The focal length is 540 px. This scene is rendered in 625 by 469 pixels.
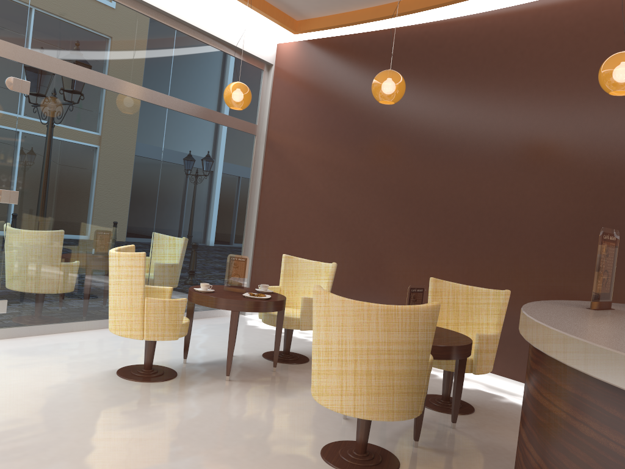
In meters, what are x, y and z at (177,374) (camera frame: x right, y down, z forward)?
(-1.12, 1.16, 4.51)

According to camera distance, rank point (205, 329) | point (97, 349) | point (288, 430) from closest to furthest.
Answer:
point (288, 430)
point (97, 349)
point (205, 329)

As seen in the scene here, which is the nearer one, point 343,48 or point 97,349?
point 97,349

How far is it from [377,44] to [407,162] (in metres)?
1.54

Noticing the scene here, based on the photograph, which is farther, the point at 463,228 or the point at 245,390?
the point at 463,228

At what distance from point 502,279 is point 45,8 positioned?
5.03 meters

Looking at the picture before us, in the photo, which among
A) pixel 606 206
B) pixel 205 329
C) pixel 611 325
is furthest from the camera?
pixel 205 329

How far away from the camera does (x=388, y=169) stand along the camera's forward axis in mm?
6372

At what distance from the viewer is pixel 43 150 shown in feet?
16.7

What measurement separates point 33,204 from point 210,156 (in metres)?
2.31

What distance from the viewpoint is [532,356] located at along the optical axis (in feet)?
7.30

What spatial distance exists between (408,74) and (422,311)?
162 inches

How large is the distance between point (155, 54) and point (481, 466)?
5.14m

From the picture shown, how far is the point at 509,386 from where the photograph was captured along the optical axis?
5.32 meters

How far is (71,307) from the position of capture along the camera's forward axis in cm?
548

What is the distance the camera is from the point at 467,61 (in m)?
5.81

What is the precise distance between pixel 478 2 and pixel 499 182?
1.93m

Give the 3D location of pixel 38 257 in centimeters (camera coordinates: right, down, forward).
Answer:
(-261, 22, 515)

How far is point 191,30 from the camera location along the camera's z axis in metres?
6.36

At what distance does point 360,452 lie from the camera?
322 cm

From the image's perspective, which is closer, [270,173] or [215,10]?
[215,10]

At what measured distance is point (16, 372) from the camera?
4.08 m

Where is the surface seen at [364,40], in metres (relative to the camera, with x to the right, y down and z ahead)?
(0.64, -2.39, 6.68)
